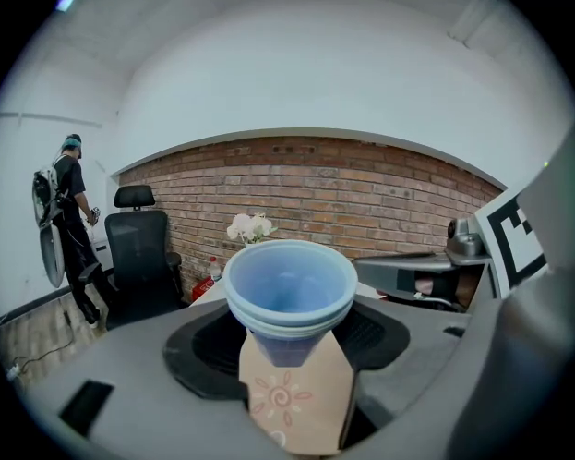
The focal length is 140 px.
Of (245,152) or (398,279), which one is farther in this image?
(245,152)

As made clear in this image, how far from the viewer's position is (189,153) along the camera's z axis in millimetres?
817

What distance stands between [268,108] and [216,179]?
52.4cm

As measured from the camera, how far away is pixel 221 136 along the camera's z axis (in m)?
0.629

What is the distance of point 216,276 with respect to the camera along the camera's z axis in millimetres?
744

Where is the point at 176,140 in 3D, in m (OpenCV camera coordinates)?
(-0.723, -0.582, 0.671)

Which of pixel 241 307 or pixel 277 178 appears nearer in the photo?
pixel 241 307

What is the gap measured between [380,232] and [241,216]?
0.697m

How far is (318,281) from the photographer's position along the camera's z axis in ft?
0.294

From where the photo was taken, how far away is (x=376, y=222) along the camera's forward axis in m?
0.670

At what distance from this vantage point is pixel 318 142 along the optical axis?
2.141ft

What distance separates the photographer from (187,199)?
2.914 ft

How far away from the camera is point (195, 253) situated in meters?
0.960

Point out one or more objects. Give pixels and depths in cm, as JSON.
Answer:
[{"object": "cup", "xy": [290, 298], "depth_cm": 9.8}]

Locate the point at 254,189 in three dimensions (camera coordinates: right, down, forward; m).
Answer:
(-0.191, -0.232, 0.772)

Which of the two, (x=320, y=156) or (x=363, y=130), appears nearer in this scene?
(x=363, y=130)

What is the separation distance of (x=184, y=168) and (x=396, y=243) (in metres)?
1.493

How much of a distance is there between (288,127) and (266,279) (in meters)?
0.674
